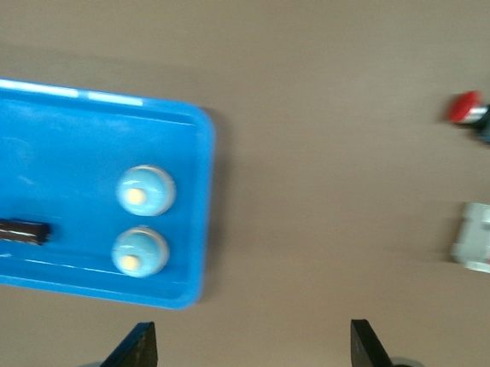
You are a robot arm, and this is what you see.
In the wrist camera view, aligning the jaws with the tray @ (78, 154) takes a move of 9.4 in to the left and 3.8 in up.
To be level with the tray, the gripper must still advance 10.6 in.
